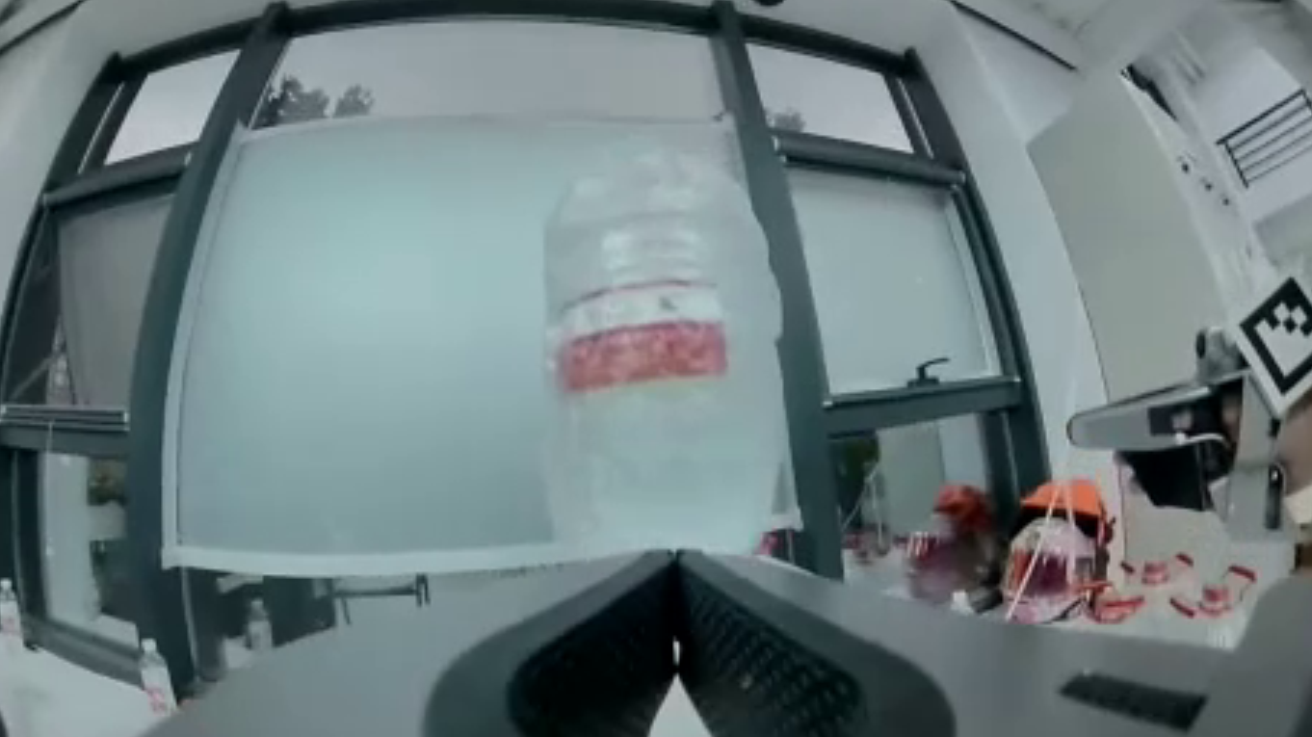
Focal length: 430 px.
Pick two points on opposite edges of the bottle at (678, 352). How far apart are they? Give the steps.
Real span ≈ 24.5 cm
Edges: (547, 352), (775, 352)
Apparent span = 775 - 547 = 228 px
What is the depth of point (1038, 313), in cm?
117.8
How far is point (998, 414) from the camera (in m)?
1.30
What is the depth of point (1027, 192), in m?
1.18
